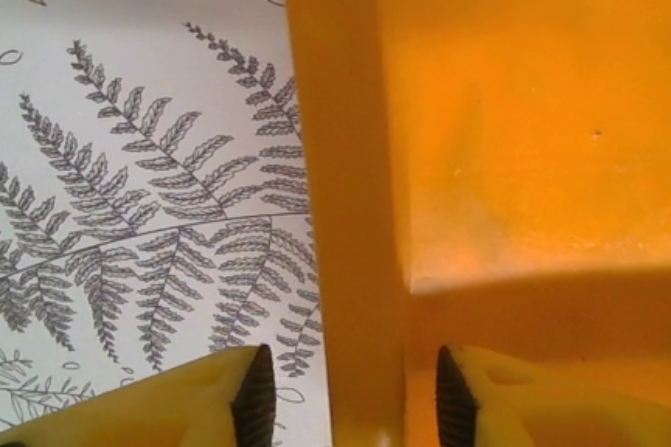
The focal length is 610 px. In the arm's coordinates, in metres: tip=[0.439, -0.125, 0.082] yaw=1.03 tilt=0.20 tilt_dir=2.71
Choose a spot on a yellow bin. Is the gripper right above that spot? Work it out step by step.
Yellow bin: at (561, 8)
Spot straight below the gripper: (355, 374)
Gap right in the image: about 0.047 m
Gap up in the image: about 0.054 m
Image right, in the arm's axes = (cos(yaw), sin(yaw)) = (cos(1.03), sin(1.03)) = (0.515, 0.857)
Image up, in the arm's axes = (-sin(yaw), cos(yaw)) = (-0.857, 0.515)
Move = gap right * image right + gap up * image up = 0.047 * (0.515, 0.857) + 0.054 * (-0.857, 0.515) = (-0.022, 0.068) m
Target = tip + move = (0.439, -0.125) + (-0.022, 0.068) = (0.417, -0.057) m
Distance to move = sqrt((-0.022)^2 + 0.068^2) = 0.071 m
Lined up (within 0.02 m)? 0.071 >= 0.02, so no
